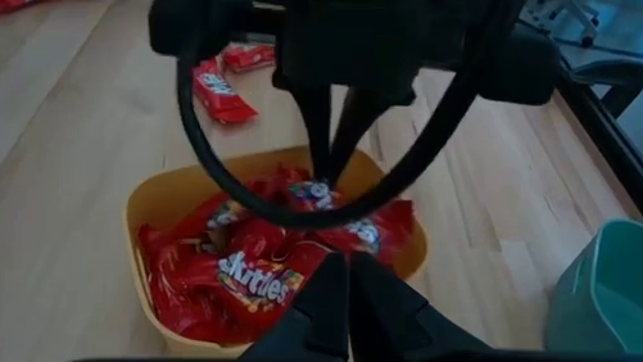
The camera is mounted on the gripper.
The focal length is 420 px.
pixel (257, 318) depth - 204 mm
pixel (212, 284) depth - 209 mm
pixel (403, 109) depth - 421 mm
pixel (497, 283) depth - 300 mm
pixel (394, 158) depth - 370 mm
pixel (333, 72) depth - 152 mm
pixel (415, 117) depth estimate - 416 mm
